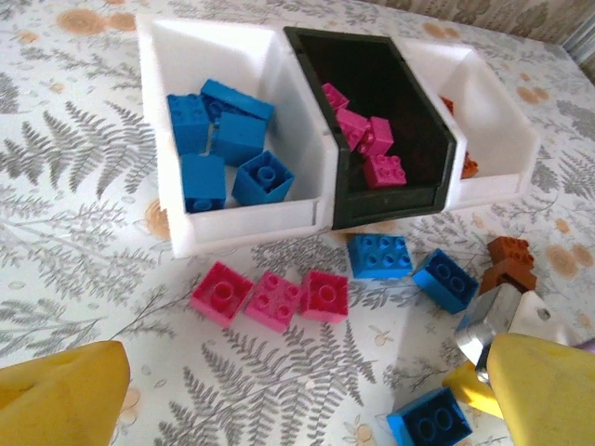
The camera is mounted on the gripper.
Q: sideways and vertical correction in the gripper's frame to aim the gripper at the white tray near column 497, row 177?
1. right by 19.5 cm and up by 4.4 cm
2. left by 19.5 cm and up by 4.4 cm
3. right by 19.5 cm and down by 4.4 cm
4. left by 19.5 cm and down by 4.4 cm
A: 3. right by 19.5 cm and down by 4.4 cm
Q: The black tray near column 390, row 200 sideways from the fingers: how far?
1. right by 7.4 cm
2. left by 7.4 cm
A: 1. right by 7.4 cm
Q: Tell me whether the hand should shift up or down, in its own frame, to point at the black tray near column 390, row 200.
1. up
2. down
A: 2. down
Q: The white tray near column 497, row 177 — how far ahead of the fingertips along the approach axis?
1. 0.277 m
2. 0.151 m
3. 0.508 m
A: 1. 0.277 m
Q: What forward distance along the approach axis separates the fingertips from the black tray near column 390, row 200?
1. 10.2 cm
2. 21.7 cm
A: 2. 21.7 cm
